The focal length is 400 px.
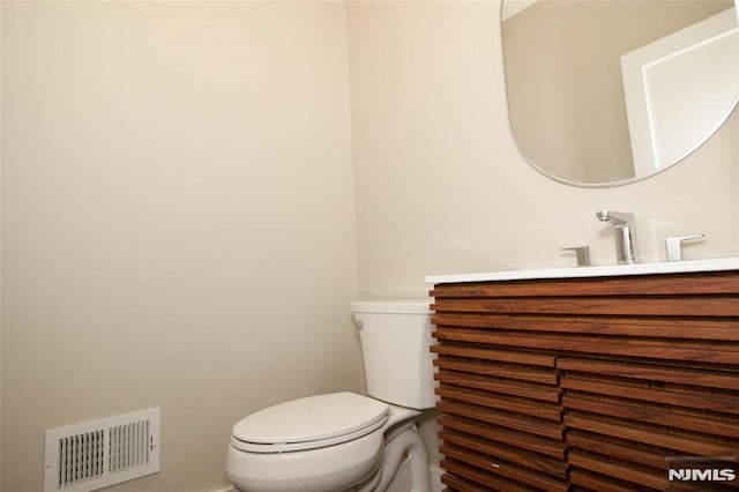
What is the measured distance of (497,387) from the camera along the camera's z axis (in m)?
0.97

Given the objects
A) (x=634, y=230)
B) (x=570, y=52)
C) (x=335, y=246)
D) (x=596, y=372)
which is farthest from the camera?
(x=335, y=246)

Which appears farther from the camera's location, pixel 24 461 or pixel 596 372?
pixel 24 461

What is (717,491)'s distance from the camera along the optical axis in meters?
0.67

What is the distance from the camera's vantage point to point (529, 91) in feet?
4.21

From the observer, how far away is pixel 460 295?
1.06 metres

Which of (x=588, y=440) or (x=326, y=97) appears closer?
(x=588, y=440)

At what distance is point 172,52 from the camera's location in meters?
1.42

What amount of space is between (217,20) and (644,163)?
1.55m

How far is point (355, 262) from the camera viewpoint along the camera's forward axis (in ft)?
6.15

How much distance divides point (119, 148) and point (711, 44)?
1.68m

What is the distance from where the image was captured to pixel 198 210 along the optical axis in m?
1.42

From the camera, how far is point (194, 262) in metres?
1.40

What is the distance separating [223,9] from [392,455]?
1.75m

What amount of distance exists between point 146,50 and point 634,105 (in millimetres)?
1540

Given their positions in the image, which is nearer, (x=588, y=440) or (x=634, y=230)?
(x=588, y=440)

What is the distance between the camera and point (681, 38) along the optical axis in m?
1.01

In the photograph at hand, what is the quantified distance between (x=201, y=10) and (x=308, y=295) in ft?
3.86

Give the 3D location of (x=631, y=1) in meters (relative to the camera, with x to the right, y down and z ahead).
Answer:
(0.72, -0.67, 1.09)

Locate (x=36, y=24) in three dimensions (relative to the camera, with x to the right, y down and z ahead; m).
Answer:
(-0.98, -0.65, 1.17)

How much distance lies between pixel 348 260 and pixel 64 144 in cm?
111

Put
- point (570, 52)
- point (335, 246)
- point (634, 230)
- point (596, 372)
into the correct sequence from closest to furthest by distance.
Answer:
point (596, 372)
point (634, 230)
point (570, 52)
point (335, 246)

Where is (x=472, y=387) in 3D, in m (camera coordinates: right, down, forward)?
(0.27, 0.37, 1.03)
